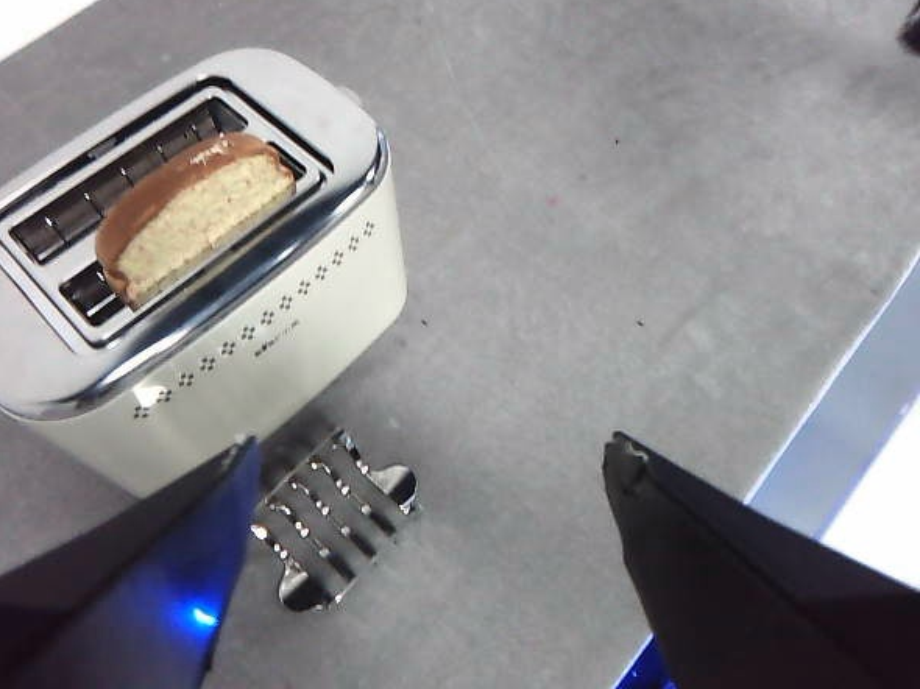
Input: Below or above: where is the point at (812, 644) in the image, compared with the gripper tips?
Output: below
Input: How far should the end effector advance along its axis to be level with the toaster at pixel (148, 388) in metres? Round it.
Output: 0.21 meters
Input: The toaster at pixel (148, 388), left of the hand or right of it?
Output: left
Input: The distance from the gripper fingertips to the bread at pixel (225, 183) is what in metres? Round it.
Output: 0.25 meters
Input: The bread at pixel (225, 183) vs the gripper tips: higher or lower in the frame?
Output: higher
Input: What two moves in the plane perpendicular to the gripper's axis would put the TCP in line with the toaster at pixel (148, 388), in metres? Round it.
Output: 0.14 meters to the left and 0.09 meters down
